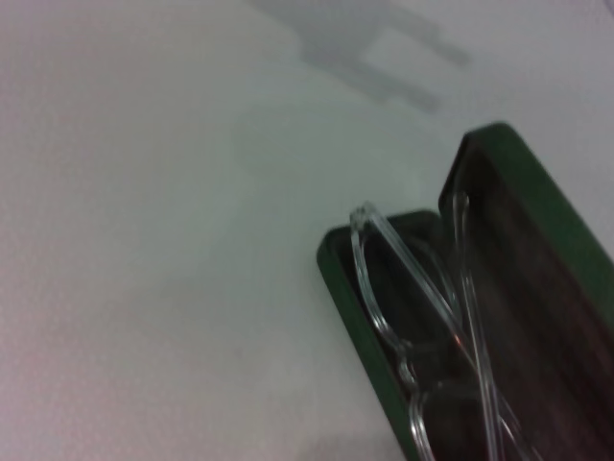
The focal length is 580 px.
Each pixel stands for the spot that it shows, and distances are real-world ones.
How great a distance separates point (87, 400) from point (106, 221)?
0.247 ft

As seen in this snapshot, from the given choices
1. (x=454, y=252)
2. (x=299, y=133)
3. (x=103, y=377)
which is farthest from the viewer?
(x=299, y=133)

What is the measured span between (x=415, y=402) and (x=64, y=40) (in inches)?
9.50

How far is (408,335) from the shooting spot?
240 mm

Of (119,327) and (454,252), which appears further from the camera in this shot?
(454,252)

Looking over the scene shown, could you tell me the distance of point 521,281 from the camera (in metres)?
0.231

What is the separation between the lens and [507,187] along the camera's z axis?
0.218 metres

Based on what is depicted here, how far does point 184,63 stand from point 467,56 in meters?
0.195

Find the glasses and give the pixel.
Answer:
(422, 317)

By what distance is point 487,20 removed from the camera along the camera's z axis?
1.416 feet

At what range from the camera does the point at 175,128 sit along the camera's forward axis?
28.2cm

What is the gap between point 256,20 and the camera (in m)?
0.351

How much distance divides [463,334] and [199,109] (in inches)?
6.59

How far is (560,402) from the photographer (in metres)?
0.230

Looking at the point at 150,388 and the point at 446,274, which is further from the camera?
the point at 446,274

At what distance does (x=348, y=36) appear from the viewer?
36.9cm

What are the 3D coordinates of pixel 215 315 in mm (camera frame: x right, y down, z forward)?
(-39, 33, 231)

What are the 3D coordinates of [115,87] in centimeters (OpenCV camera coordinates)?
(-9.7, -7.0, 28.6)
